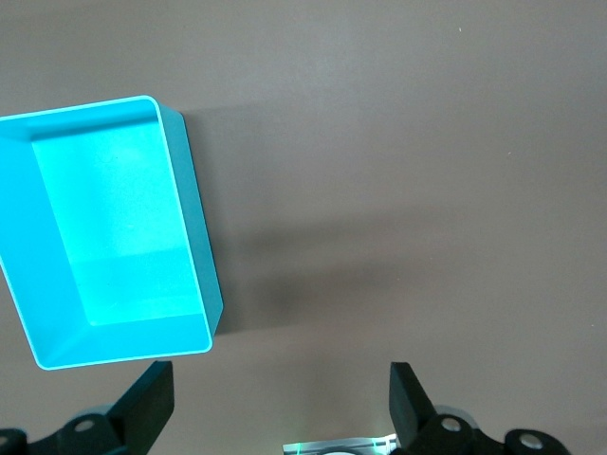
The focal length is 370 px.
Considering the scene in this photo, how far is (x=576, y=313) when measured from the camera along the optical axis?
21.91 inches

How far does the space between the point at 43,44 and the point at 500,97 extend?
609 millimetres

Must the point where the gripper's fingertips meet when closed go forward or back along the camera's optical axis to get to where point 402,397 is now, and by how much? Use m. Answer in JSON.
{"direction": "back", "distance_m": 0.035}

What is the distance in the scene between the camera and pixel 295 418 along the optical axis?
61.3 cm

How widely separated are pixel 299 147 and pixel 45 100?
35.2 cm

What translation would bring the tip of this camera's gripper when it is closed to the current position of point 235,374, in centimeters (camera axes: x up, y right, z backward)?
(-17.1, -10.5, -43.1)

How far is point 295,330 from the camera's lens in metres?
0.573

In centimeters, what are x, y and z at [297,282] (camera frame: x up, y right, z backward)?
(-7.6, -1.4, -55.4)

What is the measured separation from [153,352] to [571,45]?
66.6cm

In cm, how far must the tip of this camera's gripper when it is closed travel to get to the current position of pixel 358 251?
38.8

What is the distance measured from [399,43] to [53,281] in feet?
1.878

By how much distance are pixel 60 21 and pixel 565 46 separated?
65.5 centimetres

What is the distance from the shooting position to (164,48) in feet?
1.573

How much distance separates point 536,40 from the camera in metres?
0.468

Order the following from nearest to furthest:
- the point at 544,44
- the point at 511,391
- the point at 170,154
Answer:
the point at 170,154 < the point at 544,44 < the point at 511,391

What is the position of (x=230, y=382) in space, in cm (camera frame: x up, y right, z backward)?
(-24.7, -12.3, -59.9)

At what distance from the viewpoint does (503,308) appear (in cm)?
55.7

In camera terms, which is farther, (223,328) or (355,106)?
(223,328)

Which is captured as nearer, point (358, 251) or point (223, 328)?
point (358, 251)

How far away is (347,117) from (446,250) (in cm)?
24.0

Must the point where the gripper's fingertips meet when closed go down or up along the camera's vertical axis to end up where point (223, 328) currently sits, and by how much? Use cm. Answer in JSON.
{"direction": "down", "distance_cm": 9.0}

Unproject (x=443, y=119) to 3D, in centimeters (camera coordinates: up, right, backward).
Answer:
(15.1, 18.5, -49.4)

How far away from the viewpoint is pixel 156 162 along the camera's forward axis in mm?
514

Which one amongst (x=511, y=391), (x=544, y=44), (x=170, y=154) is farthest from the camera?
(x=511, y=391)

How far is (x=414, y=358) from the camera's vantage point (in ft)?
1.906

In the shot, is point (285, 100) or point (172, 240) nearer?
point (285, 100)

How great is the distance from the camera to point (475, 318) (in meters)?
0.562
